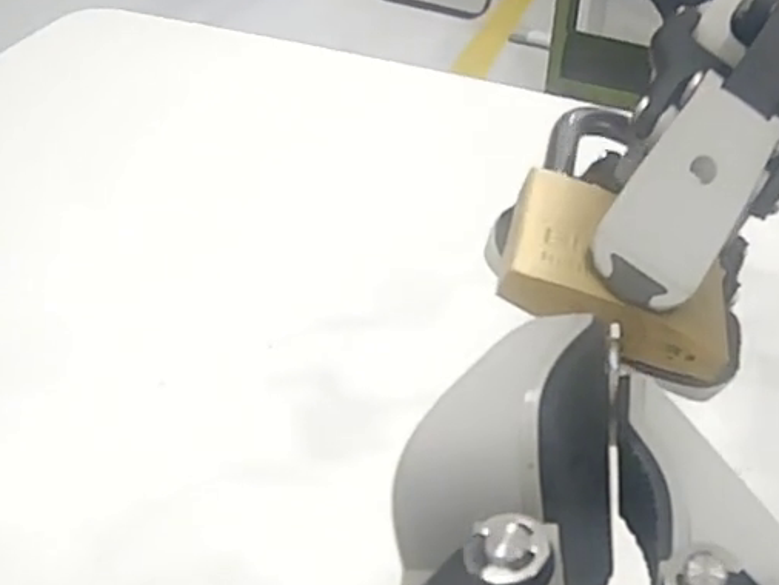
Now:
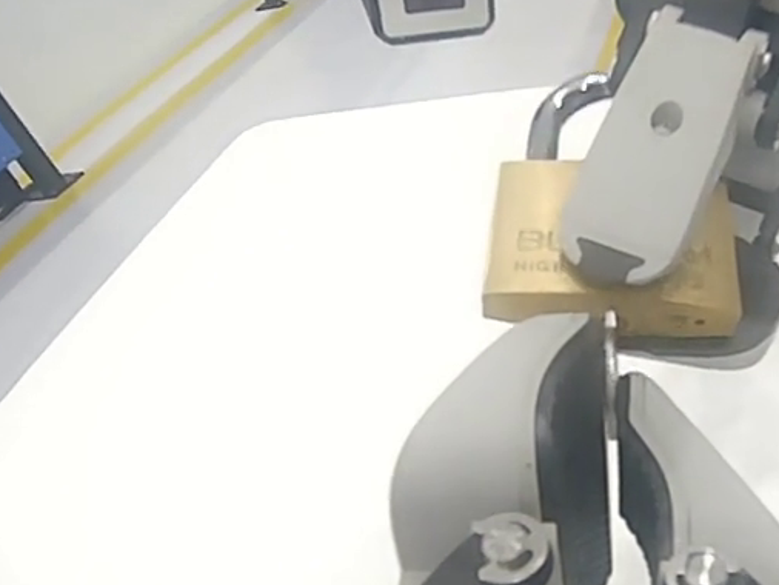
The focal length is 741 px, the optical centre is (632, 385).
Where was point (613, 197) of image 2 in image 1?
[646, 225]
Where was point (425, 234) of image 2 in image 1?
[279, 182]
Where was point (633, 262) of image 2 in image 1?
[657, 289]
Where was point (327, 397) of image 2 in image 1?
[136, 331]
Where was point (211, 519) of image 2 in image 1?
out of view
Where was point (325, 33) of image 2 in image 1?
out of view
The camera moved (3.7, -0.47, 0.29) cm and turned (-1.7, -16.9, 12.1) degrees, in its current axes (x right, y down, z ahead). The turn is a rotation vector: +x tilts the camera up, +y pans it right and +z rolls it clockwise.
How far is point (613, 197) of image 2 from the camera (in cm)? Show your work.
In image 1: (646, 225)
Lens distortion: small
With the camera's turn undone = (646, 225) rotated by (1.7, 16.9, -12.1) degrees = (833, 171)
Shift in x = 833 - 613 = 220 px
Pixels from centre = 833 - 632 = 201 px
Depth = (focal length * move right - pixels from centre * move ahead) / shift = (741 * 3.7 - 201 * 0.29) / 220 = (2741.7 - 58.29) / 220 = 2683.41 / 220 = 12.2 cm
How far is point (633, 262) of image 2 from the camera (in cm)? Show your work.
In image 1: (657, 289)
Lens distortion: small
With the camera's turn undone = (657, 289) rotated by (1.7, 16.9, -12.1) degrees = (859, 234)
Shift in x = 859 - 633 = 226 px
Pixels from centre = 859 - 632 = 227 px
Depth = (focal length * move right - pixels from centre * move ahead) / shift = (741 * 3.7 - 227 * 0.29) / 226 = (2741.7 - 65.83) / 226 = 2675.87 / 226 = 11.8 cm
